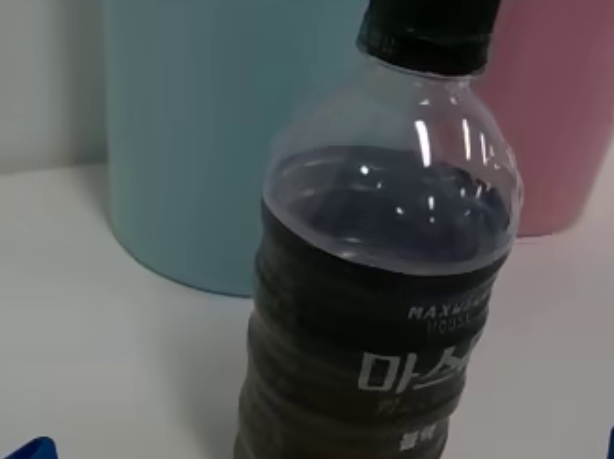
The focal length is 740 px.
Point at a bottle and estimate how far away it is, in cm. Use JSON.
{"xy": [385, 232], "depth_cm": 17.2}
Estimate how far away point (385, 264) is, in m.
0.172
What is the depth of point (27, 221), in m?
0.380
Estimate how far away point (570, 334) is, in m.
0.362
